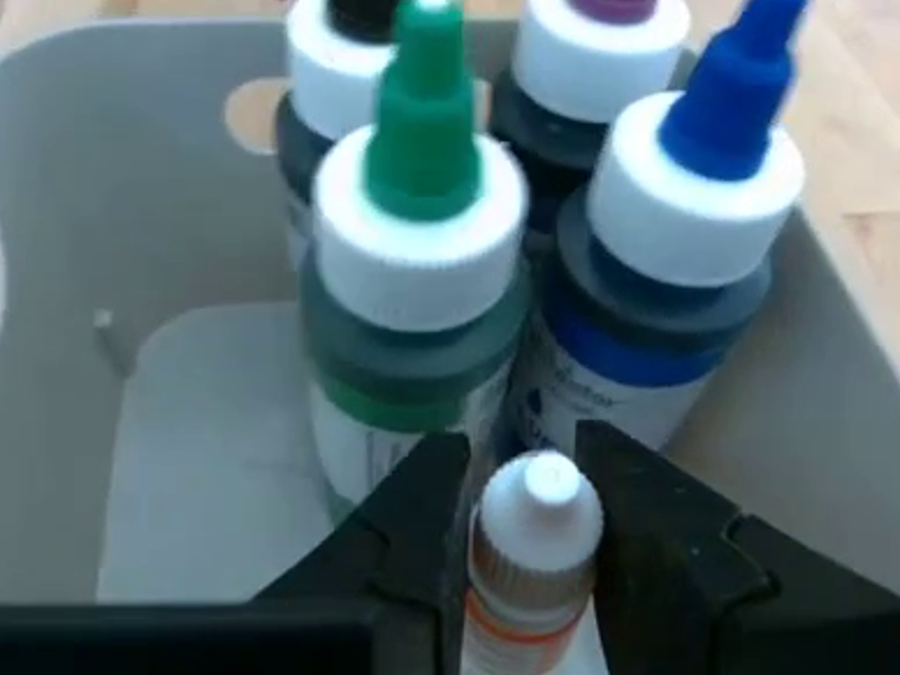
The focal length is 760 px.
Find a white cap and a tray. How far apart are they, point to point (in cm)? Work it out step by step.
White cap: pixel (685, 226), depth ≈ 10.3 cm
Tray: pixel (138, 495), depth ≈ 16.9 cm
Difference in the image plane ≈ 11.4 cm
Depth difference = 16.9 - 10.3 = 6.6 cm
Total distance = √(difference in the image plane² + depth difference²) = √(11.4² + 6.6²) = 13.2 cm
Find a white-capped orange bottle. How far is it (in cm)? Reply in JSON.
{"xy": [534, 523], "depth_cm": 8.4}
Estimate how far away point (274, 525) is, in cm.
16.8
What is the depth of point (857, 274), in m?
0.231
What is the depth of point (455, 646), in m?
0.075
